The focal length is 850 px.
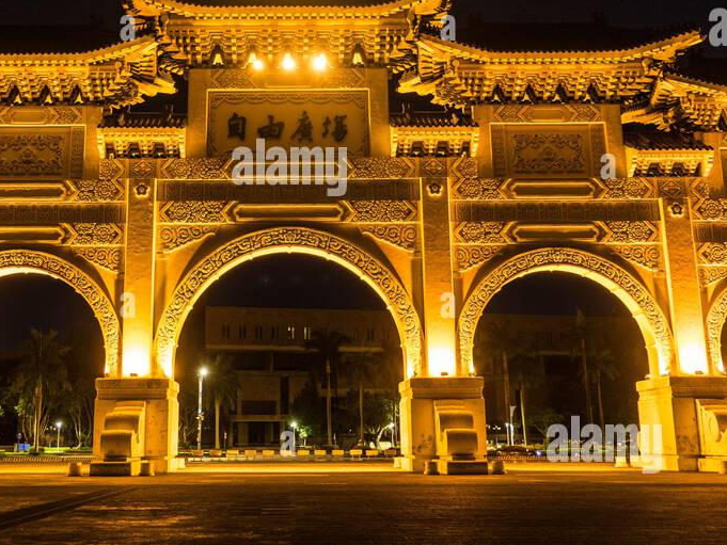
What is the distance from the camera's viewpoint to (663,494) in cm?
1136

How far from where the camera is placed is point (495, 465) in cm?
1757

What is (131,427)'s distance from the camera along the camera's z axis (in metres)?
16.6

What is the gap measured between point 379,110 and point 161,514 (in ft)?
42.3

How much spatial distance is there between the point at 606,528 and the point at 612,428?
42.8 meters

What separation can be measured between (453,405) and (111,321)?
7361mm

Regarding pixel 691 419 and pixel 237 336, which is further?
pixel 237 336

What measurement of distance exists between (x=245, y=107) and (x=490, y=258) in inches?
253

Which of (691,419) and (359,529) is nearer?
(359,529)

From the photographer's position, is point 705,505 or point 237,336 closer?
point 705,505

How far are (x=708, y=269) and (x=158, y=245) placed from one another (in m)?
12.1

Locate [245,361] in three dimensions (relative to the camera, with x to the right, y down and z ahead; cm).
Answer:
(-815, 600, 5790)

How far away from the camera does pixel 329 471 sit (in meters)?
19.2

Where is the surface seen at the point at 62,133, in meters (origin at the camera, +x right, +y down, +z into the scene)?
(-6.88, -3.17, 18.72)

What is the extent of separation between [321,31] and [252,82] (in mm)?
1980

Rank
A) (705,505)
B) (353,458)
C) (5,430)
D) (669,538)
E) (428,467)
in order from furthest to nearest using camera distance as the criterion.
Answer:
1. (5,430)
2. (353,458)
3. (428,467)
4. (705,505)
5. (669,538)

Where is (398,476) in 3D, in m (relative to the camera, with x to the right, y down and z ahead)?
(0.65, 3.92, 16.85)

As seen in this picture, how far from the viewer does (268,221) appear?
726 inches

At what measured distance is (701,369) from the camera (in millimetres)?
18940

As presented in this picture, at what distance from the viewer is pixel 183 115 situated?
18831 mm

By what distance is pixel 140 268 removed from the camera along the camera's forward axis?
1800 cm

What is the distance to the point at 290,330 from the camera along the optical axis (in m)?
58.3

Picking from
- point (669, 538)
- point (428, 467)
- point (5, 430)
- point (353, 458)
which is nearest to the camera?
point (669, 538)
